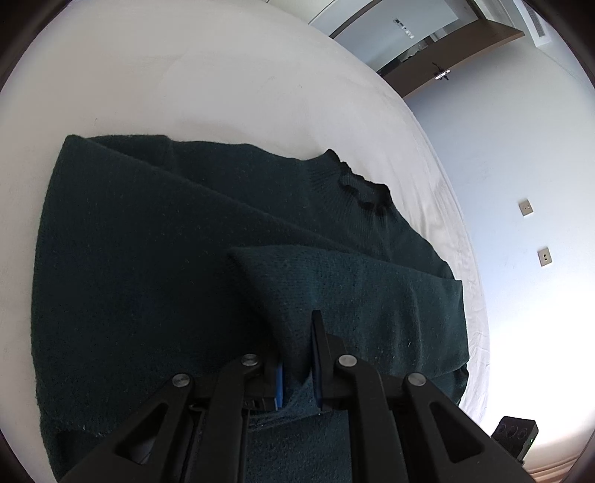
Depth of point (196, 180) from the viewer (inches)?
4.6
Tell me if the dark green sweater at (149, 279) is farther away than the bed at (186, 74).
no
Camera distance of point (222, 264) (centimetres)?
11.3
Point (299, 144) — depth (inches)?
7.7
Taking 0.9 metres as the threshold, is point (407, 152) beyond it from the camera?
no
